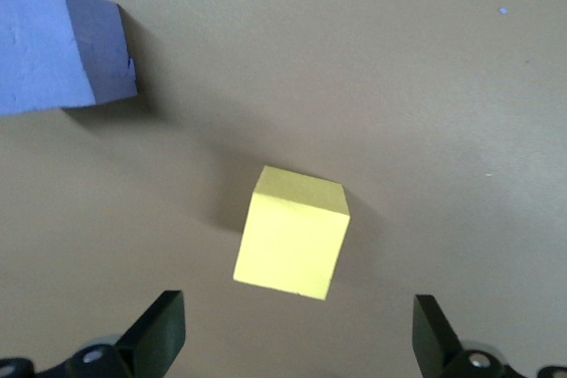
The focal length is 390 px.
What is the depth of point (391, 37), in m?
0.270
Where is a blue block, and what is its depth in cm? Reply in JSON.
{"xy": [62, 44], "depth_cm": 21.1}
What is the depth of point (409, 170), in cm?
29.5
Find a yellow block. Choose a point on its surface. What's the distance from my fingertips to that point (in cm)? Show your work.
Where the fingertips would meet: at (299, 314), depth ≈ 16.4 cm
Yellow block: at (299, 213), depth ≈ 23.4 cm
Ahead = object depth - fingertip depth = 23.4 - 16.4 = 7.0 cm
Right of the fingertips ≈ -0.4 cm
Down from the fingertips ≈ -3.4 cm
Total distance = sqrt(ahead^2 + right^2 + down^2) = sqrt(7.0^2 + (-0.4)^2 + (-3.4)^2) = 7.8 cm
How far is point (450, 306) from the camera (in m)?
0.325
